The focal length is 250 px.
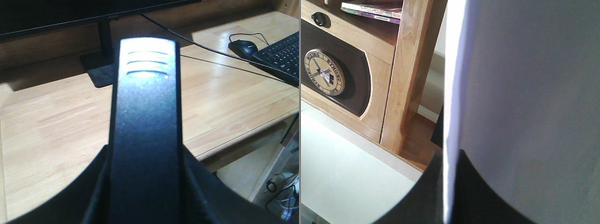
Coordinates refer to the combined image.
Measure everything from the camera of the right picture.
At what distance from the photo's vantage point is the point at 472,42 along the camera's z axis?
0.193 m

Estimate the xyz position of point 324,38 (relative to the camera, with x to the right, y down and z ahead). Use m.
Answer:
(-0.360, -0.210, 0.705)

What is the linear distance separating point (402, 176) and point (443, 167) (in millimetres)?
867

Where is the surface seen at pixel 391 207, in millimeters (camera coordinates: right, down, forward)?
(-255, 410, 1079)

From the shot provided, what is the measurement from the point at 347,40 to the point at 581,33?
24.15 inches

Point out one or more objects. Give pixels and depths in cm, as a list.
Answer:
- round emblem (325, 72): 77.0 cm
- paper (528, 94): 23.3 cm
- wooden cabinet (408, 69): 64.5 cm

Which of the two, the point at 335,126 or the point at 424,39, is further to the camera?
the point at 335,126

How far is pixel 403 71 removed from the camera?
655mm

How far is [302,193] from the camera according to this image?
1466 millimetres

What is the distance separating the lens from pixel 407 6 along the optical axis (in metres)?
0.548

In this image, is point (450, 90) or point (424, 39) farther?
point (424, 39)

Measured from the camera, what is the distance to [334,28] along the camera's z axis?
2.207 ft

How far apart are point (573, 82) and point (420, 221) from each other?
210mm

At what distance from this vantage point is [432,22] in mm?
605

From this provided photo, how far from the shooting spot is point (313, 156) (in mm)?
1138

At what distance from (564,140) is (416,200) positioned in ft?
0.685

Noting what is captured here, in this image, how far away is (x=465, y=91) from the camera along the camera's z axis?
0.196 metres
